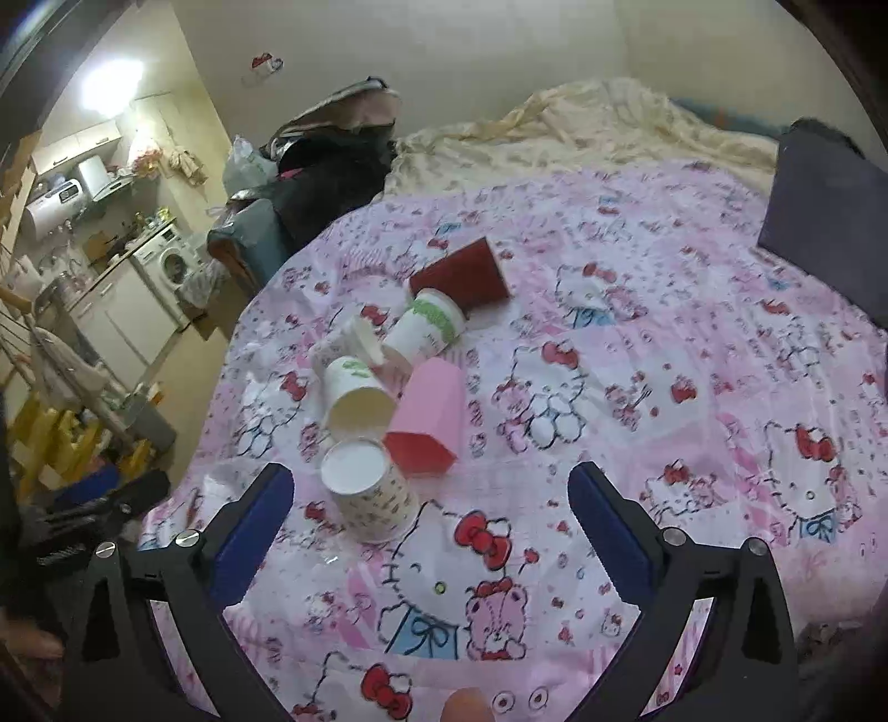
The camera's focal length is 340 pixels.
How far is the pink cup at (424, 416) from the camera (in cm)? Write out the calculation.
Actual span ≈ 6.1 cm
Edges: (398, 406), (463, 433)
Apparent span = sqrt((463 - 398)^2 + (433 - 406)^2) = 70 px
Depth = focal length * actual span / apparent span = 340 * 6.1 / 70 = 29.6 cm
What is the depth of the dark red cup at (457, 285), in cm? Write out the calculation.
Actual span ≈ 7.8 cm
Edges: (445, 256), (468, 311)
Apparent span = sqrt((468 - 445)^2 + (311 - 256)^2) = 60 px
Depth = focal length * actual span / apparent span = 340 * 7.8 / 60 = 44.2 cm
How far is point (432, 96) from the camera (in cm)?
125.4
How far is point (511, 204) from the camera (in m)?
0.658
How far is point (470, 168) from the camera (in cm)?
100.6
